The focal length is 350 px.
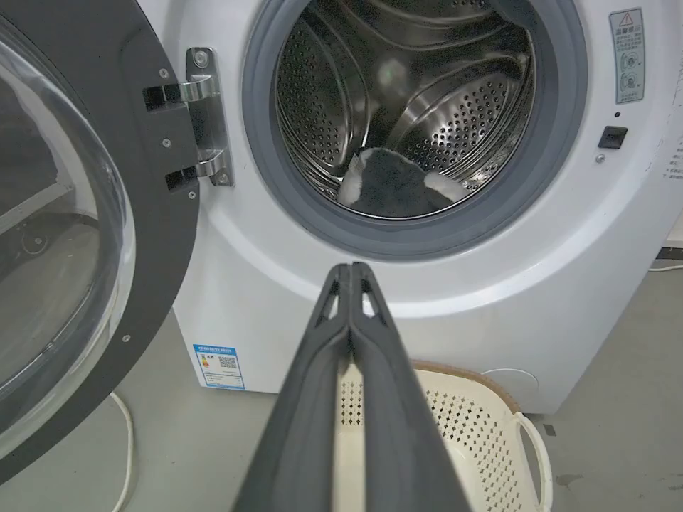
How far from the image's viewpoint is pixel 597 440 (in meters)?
0.563

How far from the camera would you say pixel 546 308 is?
440 millimetres

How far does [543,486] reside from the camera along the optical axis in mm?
365

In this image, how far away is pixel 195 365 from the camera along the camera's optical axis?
1.897 feet

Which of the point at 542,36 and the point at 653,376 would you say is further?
the point at 653,376

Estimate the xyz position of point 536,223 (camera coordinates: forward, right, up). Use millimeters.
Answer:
(397, 227, 38)

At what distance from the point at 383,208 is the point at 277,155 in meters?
0.197

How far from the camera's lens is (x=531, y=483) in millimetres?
393

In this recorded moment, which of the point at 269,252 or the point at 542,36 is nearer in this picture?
the point at 542,36

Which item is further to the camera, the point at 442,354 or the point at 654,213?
the point at 442,354

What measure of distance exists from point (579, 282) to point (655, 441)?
0.400m

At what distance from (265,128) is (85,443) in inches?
23.09

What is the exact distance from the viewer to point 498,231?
0.407m

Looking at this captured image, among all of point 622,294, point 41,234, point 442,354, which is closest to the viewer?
point 41,234

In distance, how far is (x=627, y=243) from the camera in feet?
1.233

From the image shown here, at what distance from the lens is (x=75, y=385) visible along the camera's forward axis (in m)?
0.239

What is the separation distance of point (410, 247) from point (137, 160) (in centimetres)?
30.5

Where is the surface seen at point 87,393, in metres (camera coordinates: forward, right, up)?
(0.323, -0.237, -0.129)

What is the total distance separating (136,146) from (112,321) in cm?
14.4

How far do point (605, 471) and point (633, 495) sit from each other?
0.044 m

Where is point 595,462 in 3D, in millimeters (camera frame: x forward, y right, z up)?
(534, 405, -331)

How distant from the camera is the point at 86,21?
0.229 meters

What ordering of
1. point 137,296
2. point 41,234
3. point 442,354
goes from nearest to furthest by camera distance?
1. point 41,234
2. point 137,296
3. point 442,354
